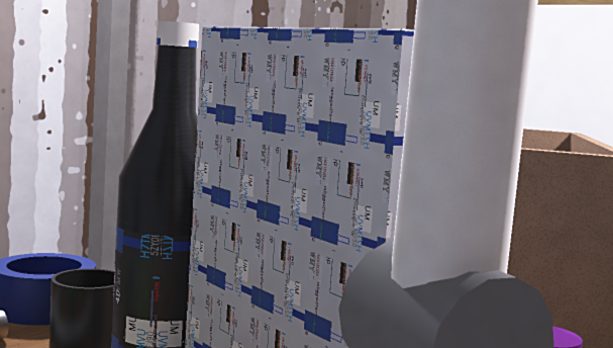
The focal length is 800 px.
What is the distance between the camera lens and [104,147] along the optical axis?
283.3 cm

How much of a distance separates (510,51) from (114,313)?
421 millimetres

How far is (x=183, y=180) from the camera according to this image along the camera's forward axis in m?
0.568

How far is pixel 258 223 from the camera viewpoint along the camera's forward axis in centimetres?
48.9

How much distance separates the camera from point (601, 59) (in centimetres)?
135.2

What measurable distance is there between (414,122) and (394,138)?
0.390 ft

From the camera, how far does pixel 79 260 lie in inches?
34.54

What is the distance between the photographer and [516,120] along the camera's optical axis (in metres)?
0.269

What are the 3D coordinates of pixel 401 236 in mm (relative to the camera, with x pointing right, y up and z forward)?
(33, -22, 281)

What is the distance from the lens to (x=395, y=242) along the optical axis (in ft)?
0.935

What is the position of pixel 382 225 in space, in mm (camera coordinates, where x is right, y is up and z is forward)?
(38, -26, 402)

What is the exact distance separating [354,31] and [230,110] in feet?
0.411

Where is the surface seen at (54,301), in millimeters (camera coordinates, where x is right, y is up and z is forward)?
(-217, -110, 691)

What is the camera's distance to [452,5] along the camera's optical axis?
0.261 m

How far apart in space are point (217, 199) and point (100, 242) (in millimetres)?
2463

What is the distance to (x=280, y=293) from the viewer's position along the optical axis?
1.550 ft

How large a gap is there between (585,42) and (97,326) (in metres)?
1.014
